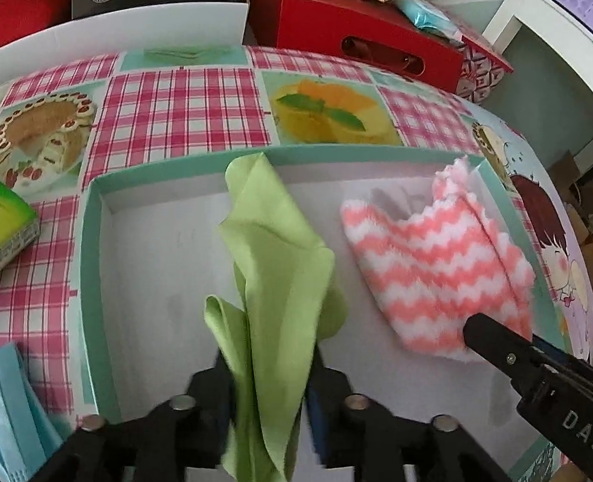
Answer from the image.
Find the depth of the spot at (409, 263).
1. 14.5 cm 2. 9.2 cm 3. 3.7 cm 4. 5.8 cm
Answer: 1. 14.5 cm
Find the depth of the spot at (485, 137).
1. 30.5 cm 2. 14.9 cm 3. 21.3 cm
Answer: 1. 30.5 cm
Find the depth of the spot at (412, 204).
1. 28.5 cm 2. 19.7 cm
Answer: 2. 19.7 cm
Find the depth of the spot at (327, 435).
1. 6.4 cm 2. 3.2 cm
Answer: 1. 6.4 cm
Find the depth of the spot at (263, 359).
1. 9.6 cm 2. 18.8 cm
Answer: 1. 9.6 cm
